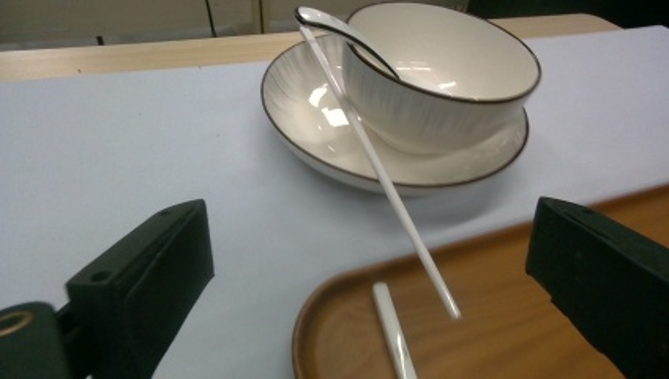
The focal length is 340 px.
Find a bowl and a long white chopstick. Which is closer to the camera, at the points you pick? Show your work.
Bowl: pixel (467, 67), depth ~ 23.6 cm
Long white chopstick: pixel (352, 114), depth ~ 20.7 cm
Compare the depths: 20.7 < 23.6
Closer to the camera: long white chopstick
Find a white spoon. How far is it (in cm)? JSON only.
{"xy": [313, 18], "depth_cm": 16.7}
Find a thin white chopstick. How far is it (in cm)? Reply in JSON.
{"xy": [396, 341], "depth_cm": 14.6}
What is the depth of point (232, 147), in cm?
23.0
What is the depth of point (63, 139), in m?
0.22
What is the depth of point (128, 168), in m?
0.21
